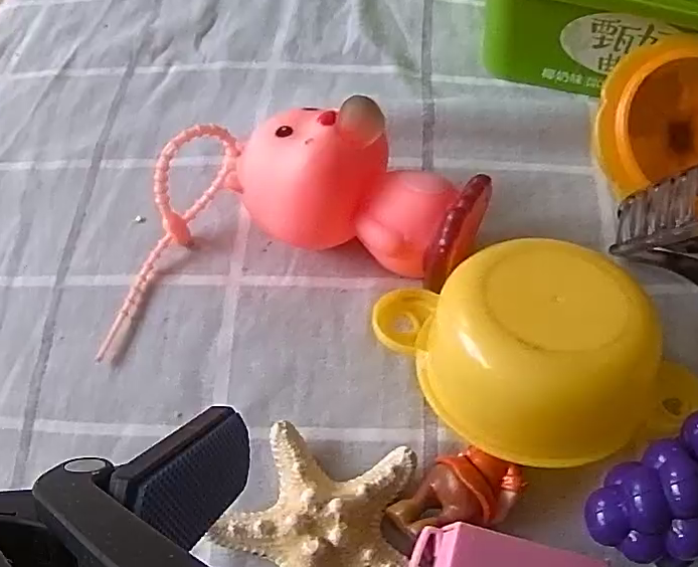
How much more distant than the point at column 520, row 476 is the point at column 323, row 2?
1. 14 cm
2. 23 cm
1
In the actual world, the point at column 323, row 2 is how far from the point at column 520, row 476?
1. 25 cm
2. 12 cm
1
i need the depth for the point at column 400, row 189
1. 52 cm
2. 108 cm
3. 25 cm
3
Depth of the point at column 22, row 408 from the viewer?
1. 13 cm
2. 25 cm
2
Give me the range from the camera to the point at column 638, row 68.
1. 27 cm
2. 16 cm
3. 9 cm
1
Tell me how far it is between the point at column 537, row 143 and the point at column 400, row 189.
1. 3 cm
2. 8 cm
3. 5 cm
2
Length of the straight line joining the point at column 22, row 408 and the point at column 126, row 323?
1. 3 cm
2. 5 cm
2
